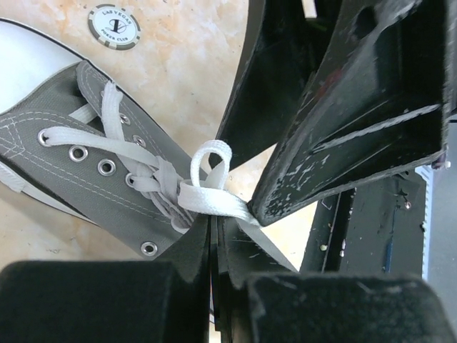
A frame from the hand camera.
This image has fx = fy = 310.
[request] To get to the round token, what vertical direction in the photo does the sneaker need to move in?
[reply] up
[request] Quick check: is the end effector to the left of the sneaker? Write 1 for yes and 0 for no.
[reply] 0
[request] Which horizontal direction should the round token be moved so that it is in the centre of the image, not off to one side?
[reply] right
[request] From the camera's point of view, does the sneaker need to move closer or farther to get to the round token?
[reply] farther
